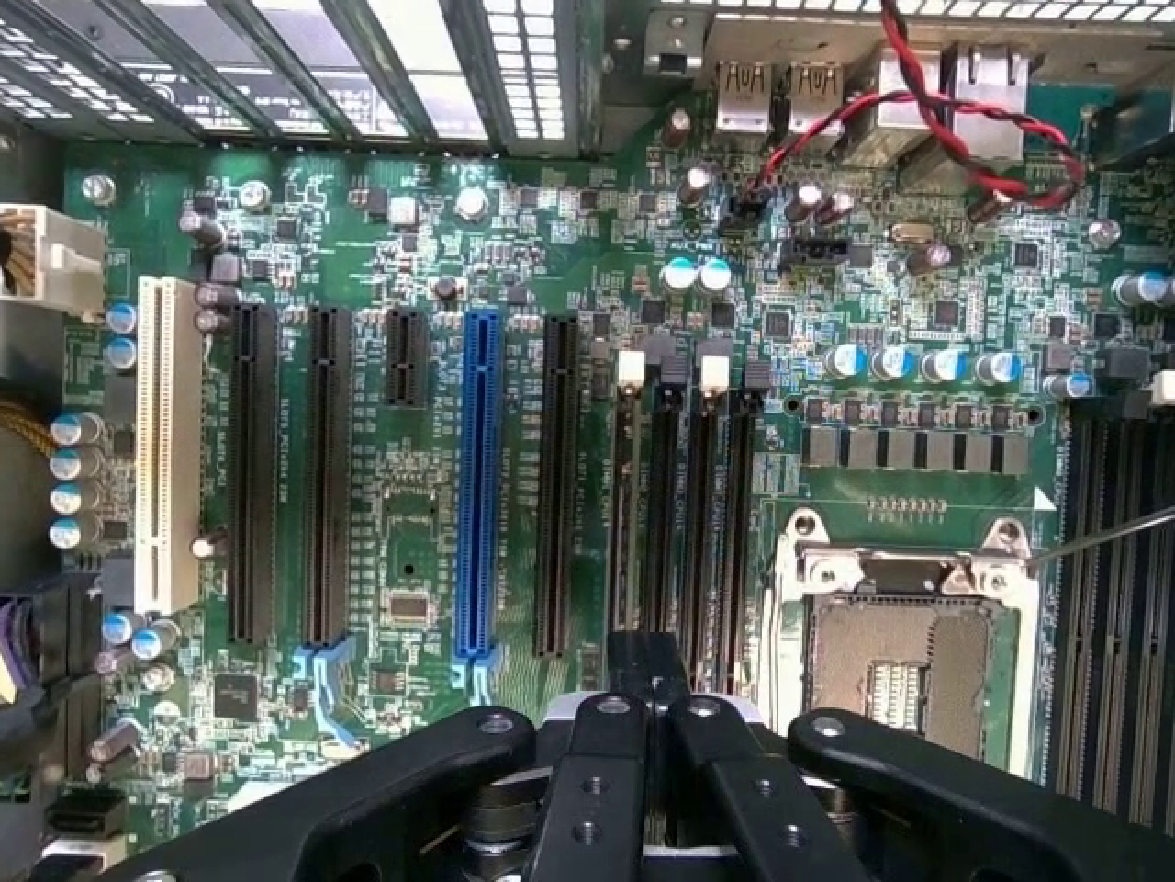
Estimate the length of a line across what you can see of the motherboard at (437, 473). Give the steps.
True size ≈ 27.3 cm
Opposite edges: (55, 501), (1067, 428)
Size in the image = √((1067 − 55)² + (501 − 428)²) = 1015 px
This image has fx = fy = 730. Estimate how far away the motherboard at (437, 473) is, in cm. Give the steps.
Distance = focal length × true size / size in the image = 730 × 27.3 / 1015 = 19.6 cm
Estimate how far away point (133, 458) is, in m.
0.20
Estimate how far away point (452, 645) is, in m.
0.19
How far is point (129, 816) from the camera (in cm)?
20.1
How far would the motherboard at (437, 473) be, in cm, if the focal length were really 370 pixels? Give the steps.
Distance = focal length × true size / size in the image = 370 × 27.3 / 1015 = 10.0 cm
